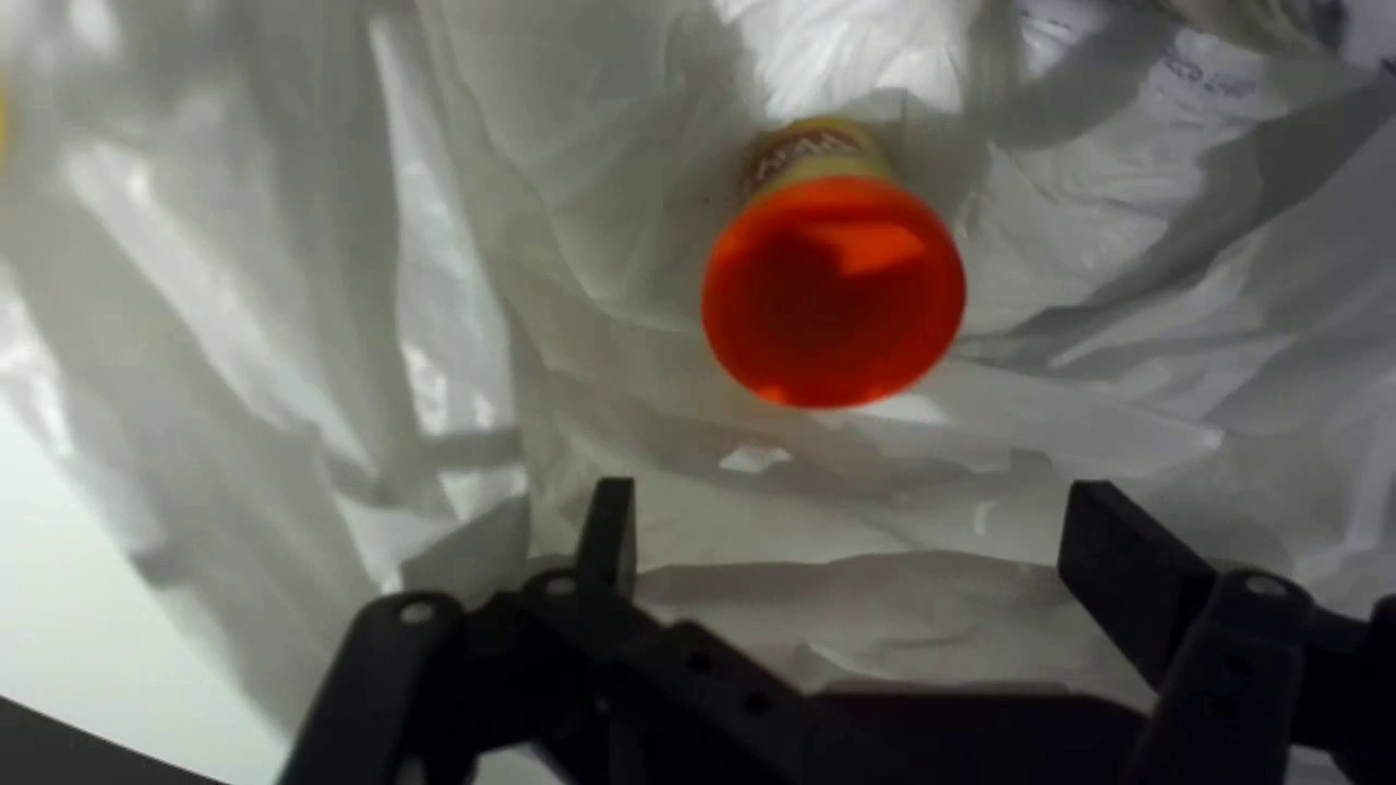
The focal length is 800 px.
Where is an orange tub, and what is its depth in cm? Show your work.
Location: (834, 305)
Edges: (718, 362), (917, 197)
Size in pixels = sqrt((917 - 718)^2 + (362 - 197)^2) = 259 px
Real size: about 5.1 cm
Distance from the camera = focal length * real size / size in pixels = 800 * 5.1 / 259 = 15.8 cm
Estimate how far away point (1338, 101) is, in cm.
16.9
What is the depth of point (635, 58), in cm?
17.3
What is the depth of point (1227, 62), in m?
0.169
